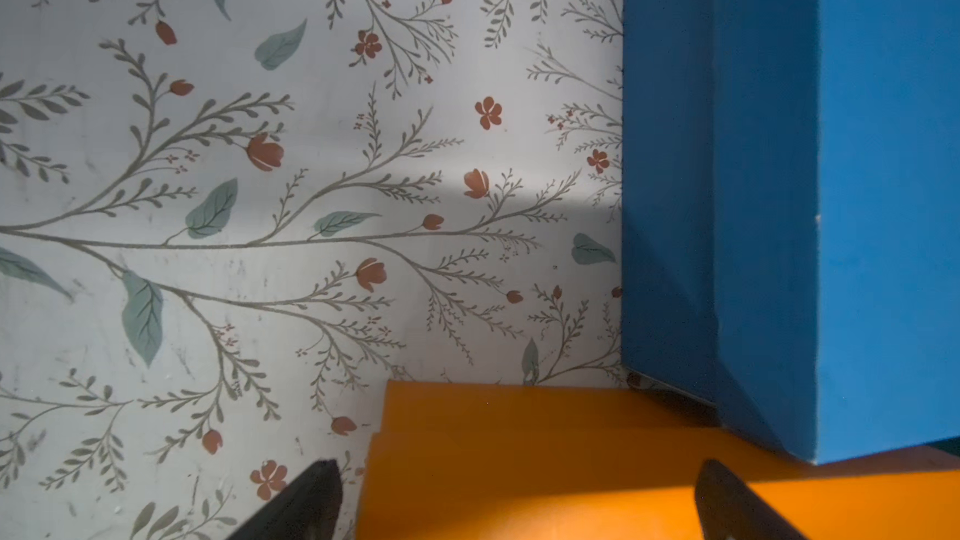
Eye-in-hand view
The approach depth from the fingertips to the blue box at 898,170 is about 7.6 centimeters.
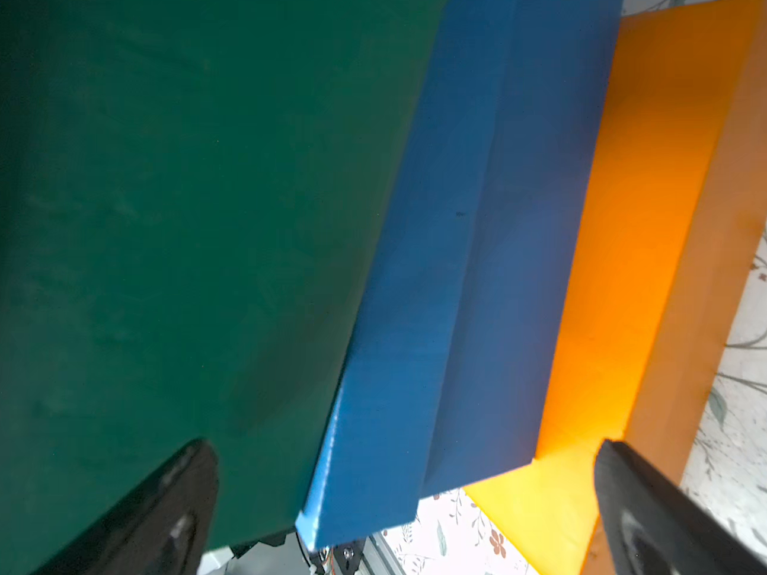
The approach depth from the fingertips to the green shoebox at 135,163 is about 1.4 centimeters.
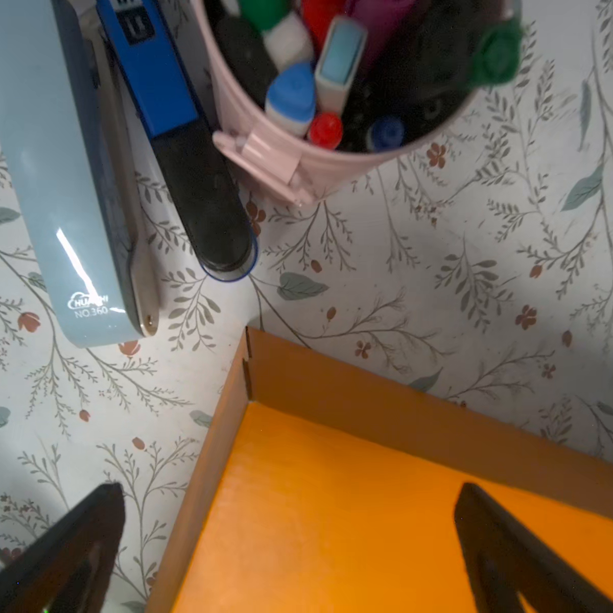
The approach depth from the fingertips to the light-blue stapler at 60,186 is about 8.6 centimeters.
